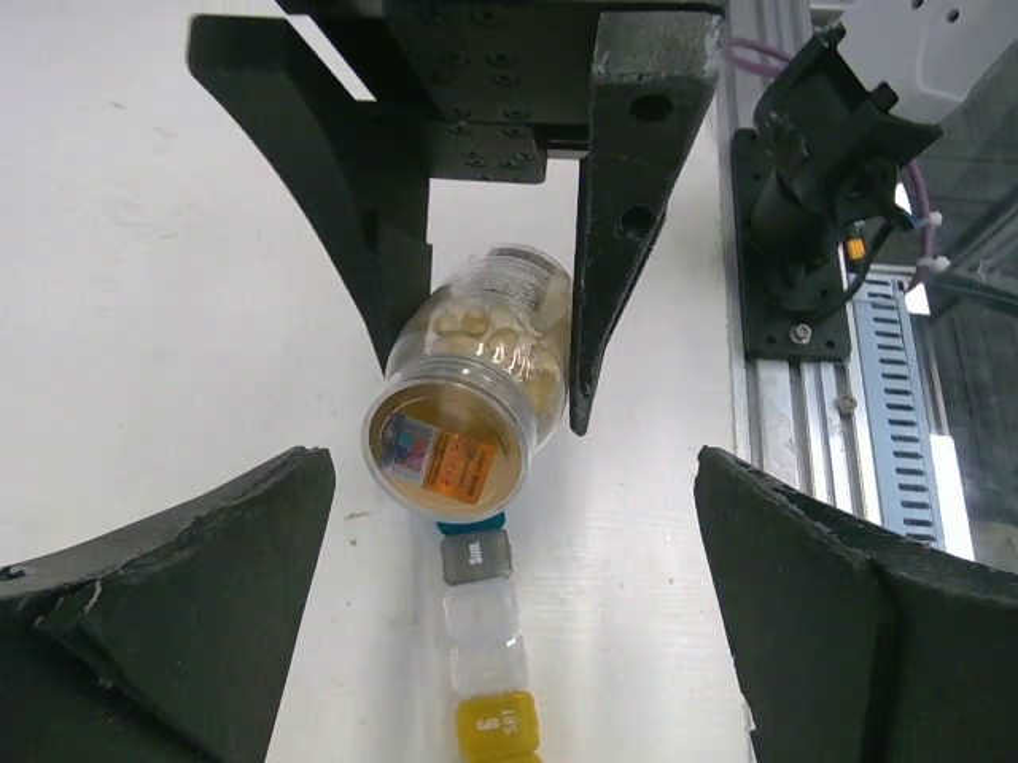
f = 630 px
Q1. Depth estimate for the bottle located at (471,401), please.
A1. Roughly 13.8 centimeters.

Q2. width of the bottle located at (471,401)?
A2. Roughly 4.9 centimeters.

